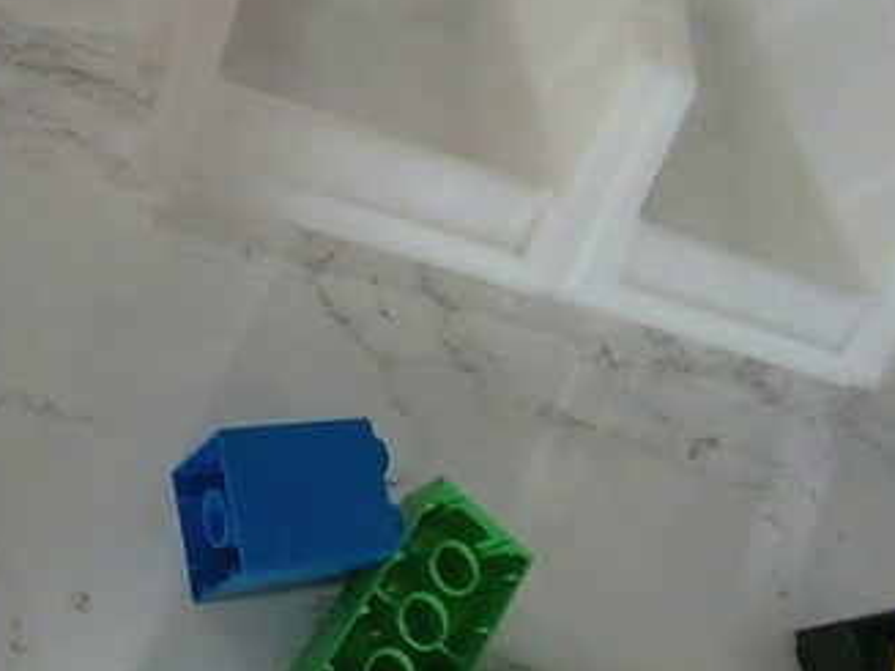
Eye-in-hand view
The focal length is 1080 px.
The blue brick near 283,505 is roughly 3.5 cm across.
The true length of the blue brick near 283,505, not its pixel size, is 5.0 cm.
The upturned green oblong brick near 411,631 lies at a distance from the blue brick near 283,505 of about 5.1 cm.
